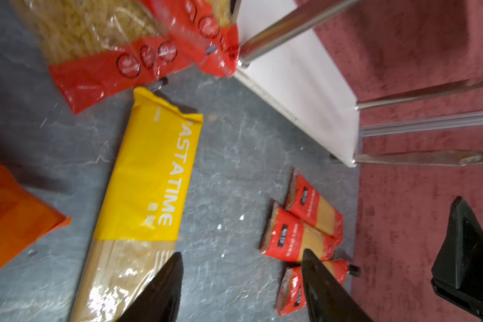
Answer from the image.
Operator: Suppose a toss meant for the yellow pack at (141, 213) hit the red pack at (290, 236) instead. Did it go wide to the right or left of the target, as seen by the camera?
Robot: right
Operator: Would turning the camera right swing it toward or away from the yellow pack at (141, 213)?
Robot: away from
